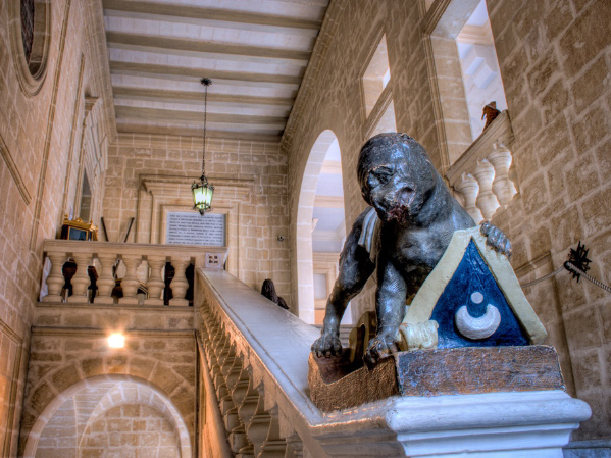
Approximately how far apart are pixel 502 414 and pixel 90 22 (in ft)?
27.3

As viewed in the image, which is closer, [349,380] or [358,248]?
[349,380]

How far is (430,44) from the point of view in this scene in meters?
5.35

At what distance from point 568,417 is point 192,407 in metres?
5.16

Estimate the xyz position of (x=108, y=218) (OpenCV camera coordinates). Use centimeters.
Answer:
(-380, -20, 1043)

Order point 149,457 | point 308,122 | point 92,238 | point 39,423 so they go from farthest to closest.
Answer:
point 308,122 > point 149,457 > point 92,238 > point 39,423

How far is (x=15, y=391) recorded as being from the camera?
4743mm

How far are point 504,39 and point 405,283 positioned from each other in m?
3.37

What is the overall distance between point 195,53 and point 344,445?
29.1ft

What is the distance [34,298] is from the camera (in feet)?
17.3

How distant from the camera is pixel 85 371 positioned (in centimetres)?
535

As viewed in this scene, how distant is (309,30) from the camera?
8872 mm

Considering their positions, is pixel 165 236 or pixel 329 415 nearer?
pixel 329 415

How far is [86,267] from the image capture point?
218 inches

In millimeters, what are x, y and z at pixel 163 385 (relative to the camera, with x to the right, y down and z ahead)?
(-1445, 1590, 5522)

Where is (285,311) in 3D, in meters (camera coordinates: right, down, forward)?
(-0.11, 0.45, 2.98)

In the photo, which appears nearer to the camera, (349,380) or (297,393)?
(349,380)

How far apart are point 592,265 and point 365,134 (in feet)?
14.3

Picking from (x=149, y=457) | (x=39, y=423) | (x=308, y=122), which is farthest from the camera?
(x=308, y=122)

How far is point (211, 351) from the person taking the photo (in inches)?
149

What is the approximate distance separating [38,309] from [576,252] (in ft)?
15.6

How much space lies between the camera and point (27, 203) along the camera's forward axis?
4.88 meters

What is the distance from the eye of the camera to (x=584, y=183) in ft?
10.0
